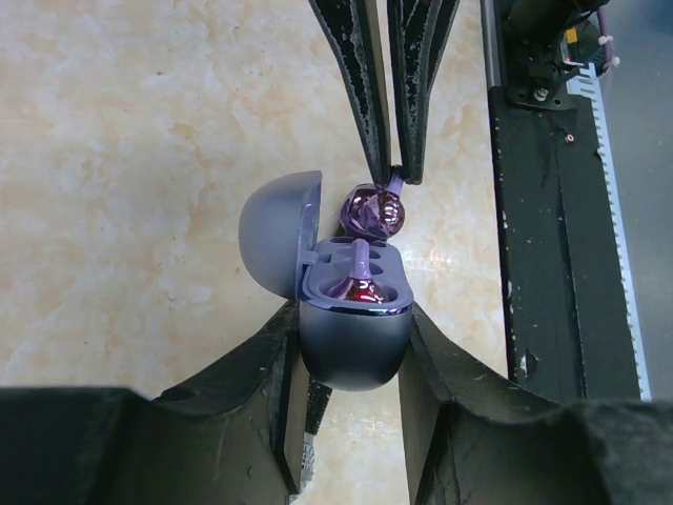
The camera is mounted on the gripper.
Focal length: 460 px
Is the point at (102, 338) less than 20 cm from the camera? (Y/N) N
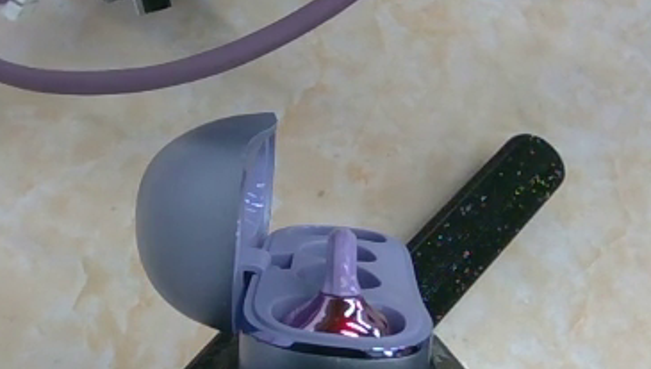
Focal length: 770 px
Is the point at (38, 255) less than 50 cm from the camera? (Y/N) Y
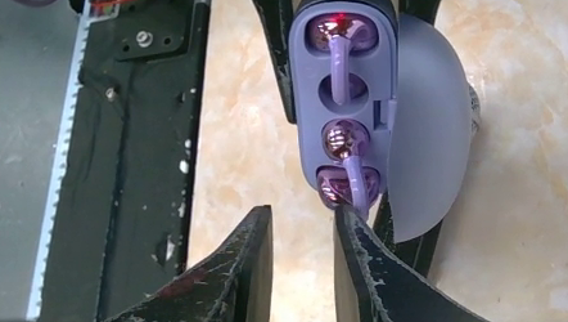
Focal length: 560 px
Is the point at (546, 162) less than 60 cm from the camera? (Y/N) Y
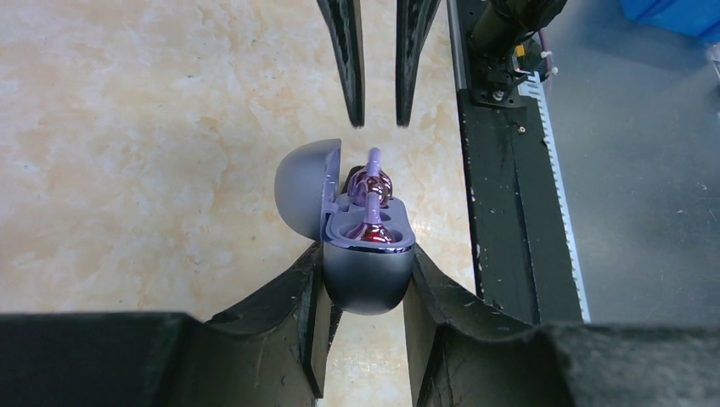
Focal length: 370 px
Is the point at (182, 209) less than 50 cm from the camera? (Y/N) Y
